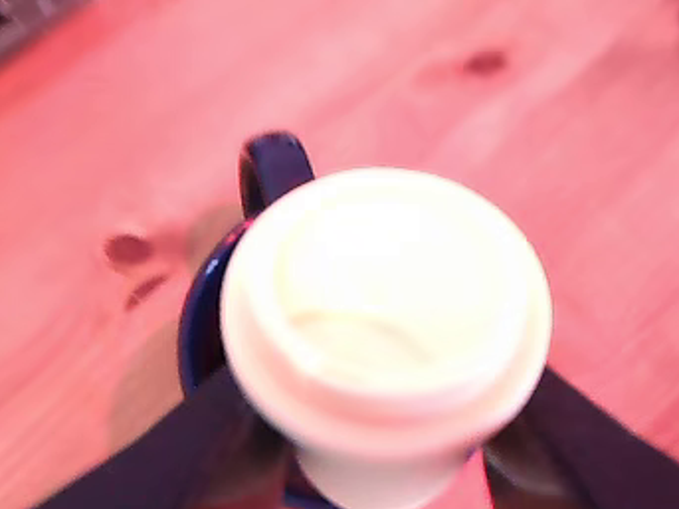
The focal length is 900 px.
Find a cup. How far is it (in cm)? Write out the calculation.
Location: (387, 304)
Opposite edges: (221, 296), (536, 384)
Size in the image = √((536 - 221)² + (384 - 296)²) = 327 px
Physical size ≈ 3.5 cm
Distance from the camera = focal length · physical size / size in the image = 900 · 3.5 / 327 = 9.6 cm
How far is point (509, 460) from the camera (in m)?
0.106
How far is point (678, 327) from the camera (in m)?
0.337
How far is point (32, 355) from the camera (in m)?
0.307
